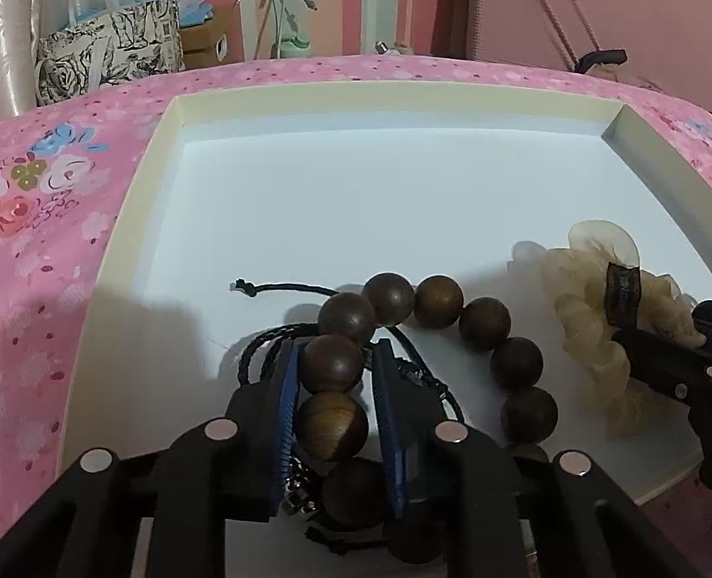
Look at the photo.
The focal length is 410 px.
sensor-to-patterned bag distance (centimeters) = 41.7
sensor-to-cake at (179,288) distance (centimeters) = Not found
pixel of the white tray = (335,109)
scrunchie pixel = (587,289)
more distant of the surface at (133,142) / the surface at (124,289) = surface at (133,142)
